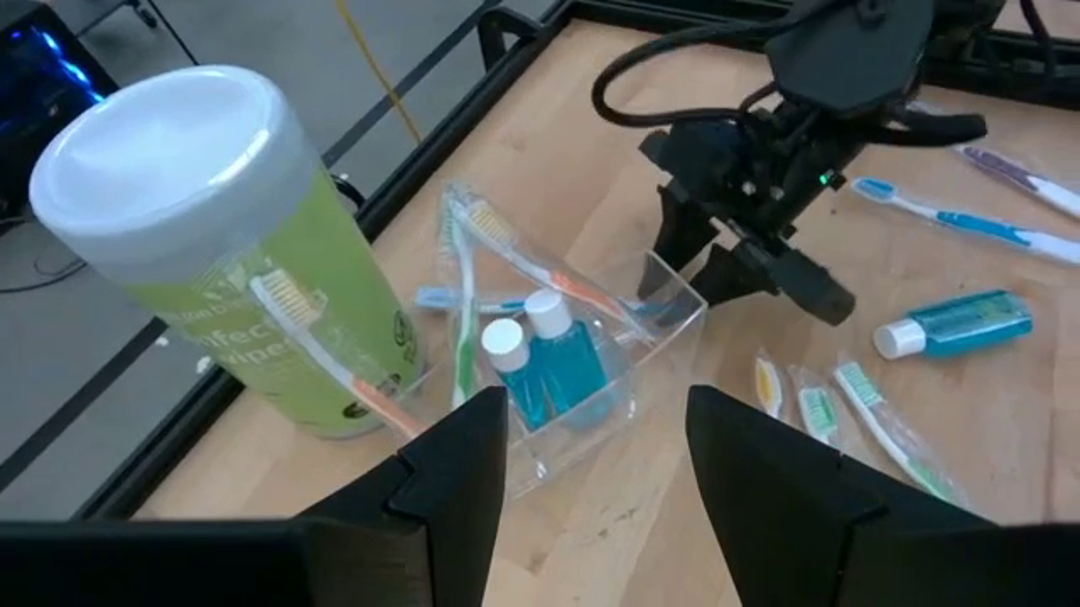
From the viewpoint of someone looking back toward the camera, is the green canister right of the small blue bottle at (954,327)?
yes

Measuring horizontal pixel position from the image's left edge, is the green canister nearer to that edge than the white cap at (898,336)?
yes

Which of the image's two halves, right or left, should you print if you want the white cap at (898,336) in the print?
right

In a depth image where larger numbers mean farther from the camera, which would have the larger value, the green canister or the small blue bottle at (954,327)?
the small blue bottle

